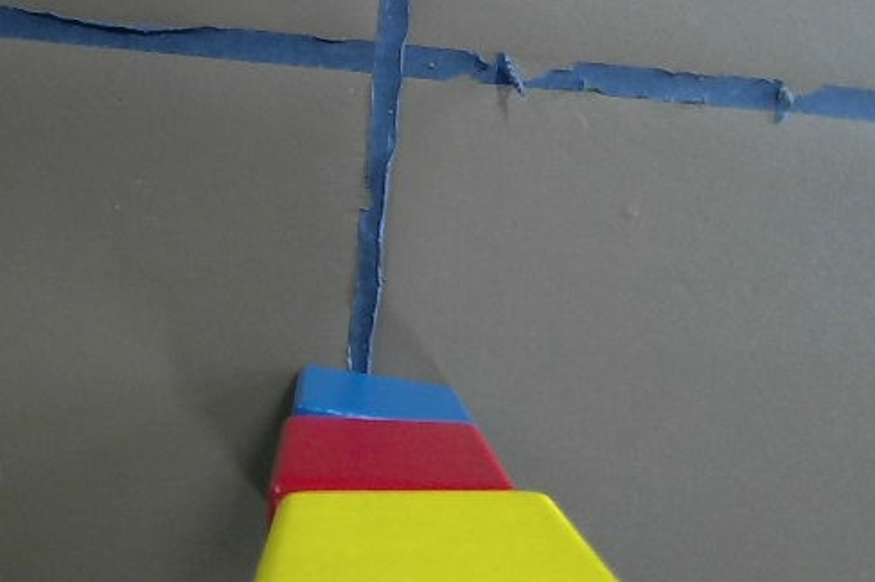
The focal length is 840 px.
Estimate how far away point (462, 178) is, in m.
0.265
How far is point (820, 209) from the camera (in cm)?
26.7
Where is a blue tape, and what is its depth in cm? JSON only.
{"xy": [388, 126], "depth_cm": 26.4}
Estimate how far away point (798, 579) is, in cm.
27.1
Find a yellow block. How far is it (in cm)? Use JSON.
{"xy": [362, 568], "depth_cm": 11.9}
